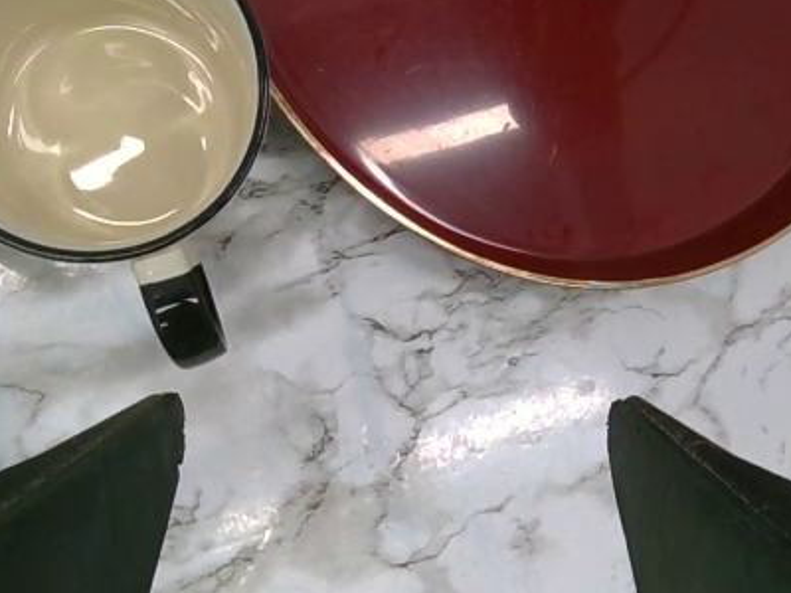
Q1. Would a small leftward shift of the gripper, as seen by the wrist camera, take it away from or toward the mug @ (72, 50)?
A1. Toward.

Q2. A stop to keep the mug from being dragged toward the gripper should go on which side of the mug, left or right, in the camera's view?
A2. Right.

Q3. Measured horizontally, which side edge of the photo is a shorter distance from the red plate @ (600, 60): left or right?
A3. Right.

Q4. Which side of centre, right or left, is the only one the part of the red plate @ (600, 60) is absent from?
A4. Left.

